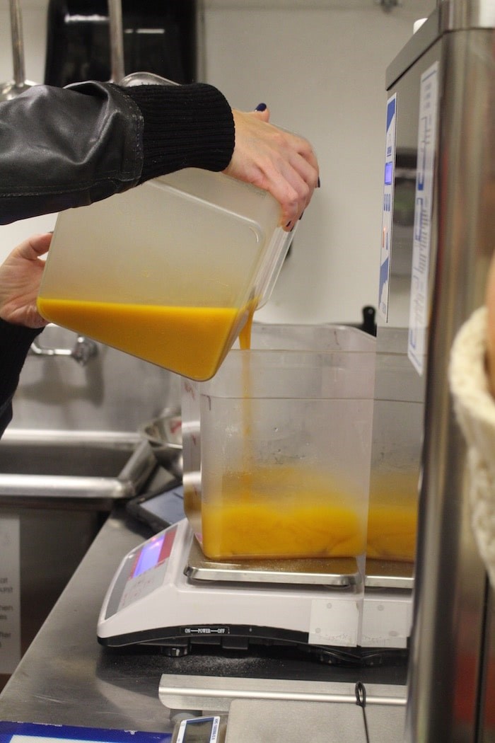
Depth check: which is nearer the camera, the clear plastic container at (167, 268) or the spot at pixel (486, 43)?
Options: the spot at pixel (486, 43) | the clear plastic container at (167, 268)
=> the spot at pixel (486, 43)
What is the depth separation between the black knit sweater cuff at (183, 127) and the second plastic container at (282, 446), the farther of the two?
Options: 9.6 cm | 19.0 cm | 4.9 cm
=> 19.0 cm
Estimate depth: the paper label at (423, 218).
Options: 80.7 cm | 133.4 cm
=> 80.7 cm
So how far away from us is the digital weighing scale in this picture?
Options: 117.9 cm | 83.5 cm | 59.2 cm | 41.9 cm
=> 117.9 cm
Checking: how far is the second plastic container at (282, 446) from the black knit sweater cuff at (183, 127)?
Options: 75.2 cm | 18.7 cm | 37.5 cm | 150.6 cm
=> 37.5 cm
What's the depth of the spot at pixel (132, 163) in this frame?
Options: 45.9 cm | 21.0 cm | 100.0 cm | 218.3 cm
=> 100.0 cm
